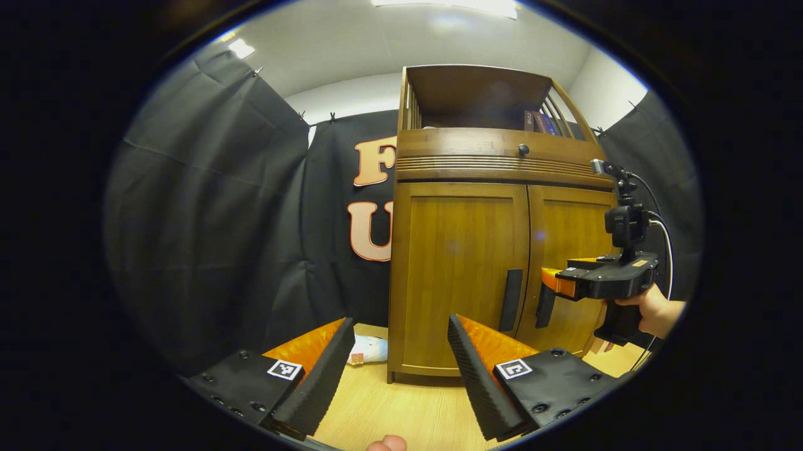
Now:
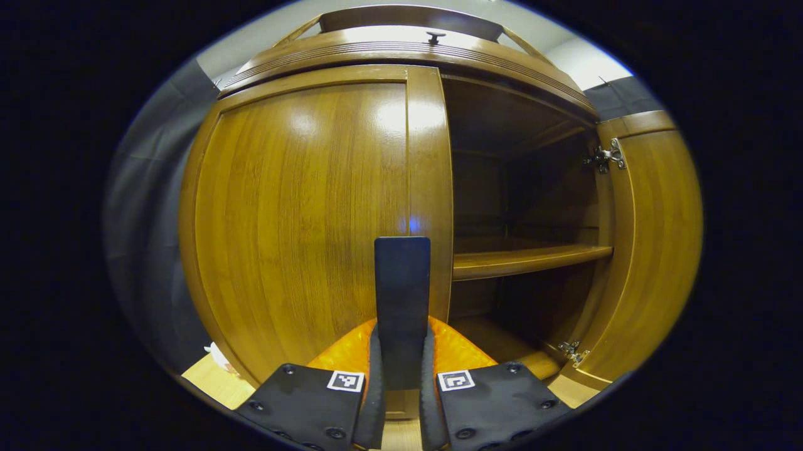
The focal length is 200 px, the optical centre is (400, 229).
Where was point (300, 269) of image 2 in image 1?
[472, 282]
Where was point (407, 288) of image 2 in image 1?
[515, 286]
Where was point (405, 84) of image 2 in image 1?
[512, 199]
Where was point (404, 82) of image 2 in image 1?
[511, 198]
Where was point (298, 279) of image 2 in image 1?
[470, 285]
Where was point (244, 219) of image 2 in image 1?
[447, 261]
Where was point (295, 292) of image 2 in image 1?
[467, 291]
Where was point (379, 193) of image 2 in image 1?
[504, 253]
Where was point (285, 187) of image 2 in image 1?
[468, 249]
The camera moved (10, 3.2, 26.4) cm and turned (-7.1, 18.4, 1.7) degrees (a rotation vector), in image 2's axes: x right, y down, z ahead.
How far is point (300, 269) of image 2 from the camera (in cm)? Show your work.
Same point in image 1: (472, 282)
Lens distortion: too large to triangulate
Estimated depth ≈ 14.2 cm
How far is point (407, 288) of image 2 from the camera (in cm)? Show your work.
Same point in image 1: (515, 286)
Lens distortion: too large to triangulate
Estimated depth ≈ 11.1 cm
